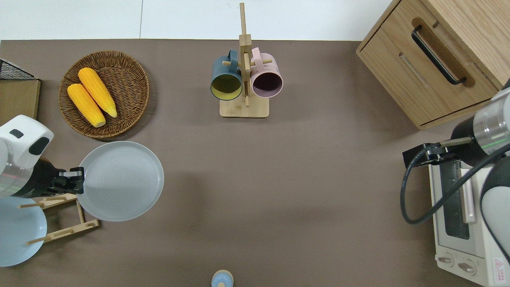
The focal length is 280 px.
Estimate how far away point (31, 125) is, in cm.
43.5
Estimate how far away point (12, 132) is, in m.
0.423
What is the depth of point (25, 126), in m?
0.432
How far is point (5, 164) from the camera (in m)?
0.389
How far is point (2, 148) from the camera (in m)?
0.390
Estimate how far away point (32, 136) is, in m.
0.424
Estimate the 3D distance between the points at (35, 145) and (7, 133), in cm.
4.4
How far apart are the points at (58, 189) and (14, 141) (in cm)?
14.4
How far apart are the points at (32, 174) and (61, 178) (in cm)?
6.0
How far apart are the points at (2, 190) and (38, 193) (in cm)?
6.7
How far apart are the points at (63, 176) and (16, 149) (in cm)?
10.9
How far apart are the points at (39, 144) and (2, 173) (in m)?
0.063
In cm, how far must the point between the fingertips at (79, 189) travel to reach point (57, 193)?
5.4
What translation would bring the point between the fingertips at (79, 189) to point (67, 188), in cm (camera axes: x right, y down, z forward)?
1.9, -1.3, -6.6
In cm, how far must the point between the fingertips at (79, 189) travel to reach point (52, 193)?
7.2
